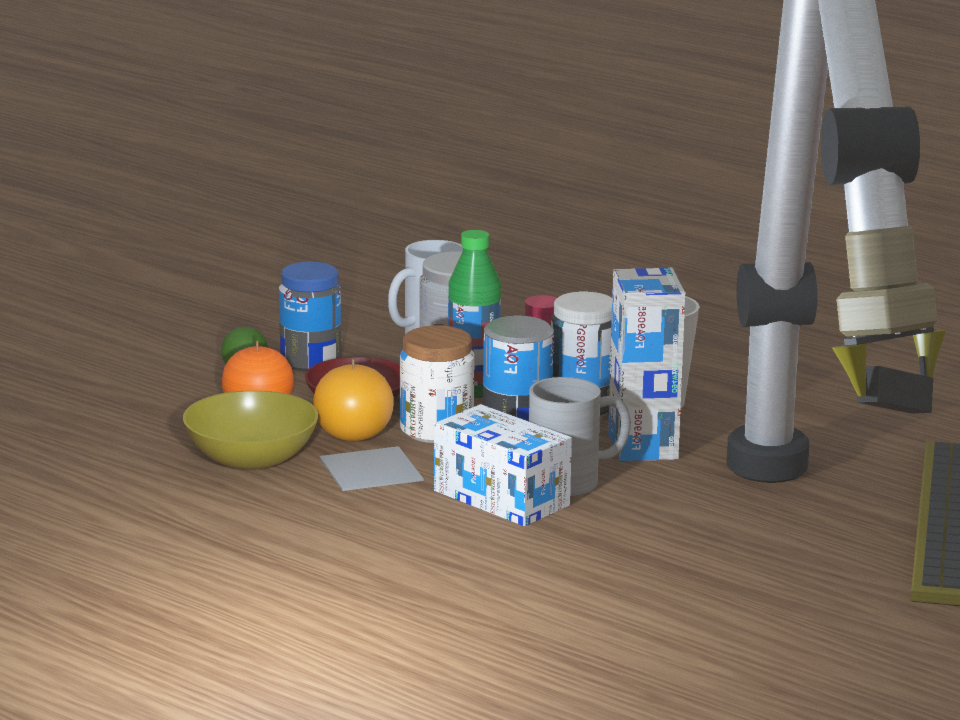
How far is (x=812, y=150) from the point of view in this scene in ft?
8.773

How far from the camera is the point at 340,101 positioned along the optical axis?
408.5cm

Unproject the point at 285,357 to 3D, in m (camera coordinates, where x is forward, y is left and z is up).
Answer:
(3.093, 0.218, 0.003)

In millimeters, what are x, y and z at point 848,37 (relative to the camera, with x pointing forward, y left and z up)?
(2366, -316, 276)

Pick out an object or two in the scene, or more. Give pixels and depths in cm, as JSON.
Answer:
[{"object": "jar", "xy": [309, 314], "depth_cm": 306.0}, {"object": "can", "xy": [515, 362], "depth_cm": 289.8}]

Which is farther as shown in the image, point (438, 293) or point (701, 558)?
point (438, 293)

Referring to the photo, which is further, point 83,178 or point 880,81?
point 83,178

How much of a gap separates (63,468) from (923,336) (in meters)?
0.948

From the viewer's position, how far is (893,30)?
4501 mm

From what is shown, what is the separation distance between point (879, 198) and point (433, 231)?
1.304 m

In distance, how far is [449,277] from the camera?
9.971 ft

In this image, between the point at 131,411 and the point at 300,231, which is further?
the point at 300,231

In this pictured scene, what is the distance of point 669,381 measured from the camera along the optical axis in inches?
111.88

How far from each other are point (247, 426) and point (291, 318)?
0.659 ft

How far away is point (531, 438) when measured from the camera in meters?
2.733

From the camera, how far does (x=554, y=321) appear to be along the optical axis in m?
2.958

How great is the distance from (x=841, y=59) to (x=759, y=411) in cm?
55.2

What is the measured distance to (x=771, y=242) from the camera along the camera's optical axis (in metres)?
2.731
